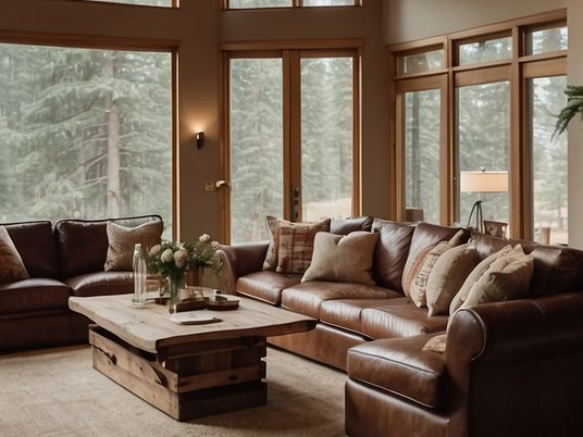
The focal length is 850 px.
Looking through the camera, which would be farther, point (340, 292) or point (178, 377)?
point (340, 292)

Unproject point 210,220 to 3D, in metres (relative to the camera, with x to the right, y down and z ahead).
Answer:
(-0.77, 0.01, 8.12)

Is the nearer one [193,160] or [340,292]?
[340,292]

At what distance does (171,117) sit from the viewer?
7991mm

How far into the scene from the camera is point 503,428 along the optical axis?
3489 mm

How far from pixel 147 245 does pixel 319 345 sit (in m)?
2.08

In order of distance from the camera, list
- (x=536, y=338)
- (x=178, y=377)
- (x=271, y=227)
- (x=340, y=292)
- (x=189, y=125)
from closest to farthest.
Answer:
(x=536, y=338) → (x=178, y=377) → (x=340, y=292) → (x=271, y=227) → (x=189, y=125)

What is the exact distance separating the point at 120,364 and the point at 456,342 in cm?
246

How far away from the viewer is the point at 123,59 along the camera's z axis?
7.79 m

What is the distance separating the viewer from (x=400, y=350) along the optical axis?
382cm

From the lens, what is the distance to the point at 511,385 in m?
3.50

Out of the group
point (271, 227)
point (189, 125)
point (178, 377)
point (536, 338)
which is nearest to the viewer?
point (536, 338)

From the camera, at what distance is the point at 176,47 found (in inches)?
312

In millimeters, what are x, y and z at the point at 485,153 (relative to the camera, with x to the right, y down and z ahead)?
(1624, -545, 7071)

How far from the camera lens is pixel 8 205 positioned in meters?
7.36

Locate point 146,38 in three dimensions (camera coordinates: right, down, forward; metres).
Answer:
(-1.34, -1.67, 7.77)

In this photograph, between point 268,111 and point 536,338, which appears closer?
point 536,338

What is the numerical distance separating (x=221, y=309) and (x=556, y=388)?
2071 millimetres

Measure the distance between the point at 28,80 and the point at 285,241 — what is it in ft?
9.05

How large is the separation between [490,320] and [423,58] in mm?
4830

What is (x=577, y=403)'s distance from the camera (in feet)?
12.2

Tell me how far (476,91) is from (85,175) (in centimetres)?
355

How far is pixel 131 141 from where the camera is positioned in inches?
310
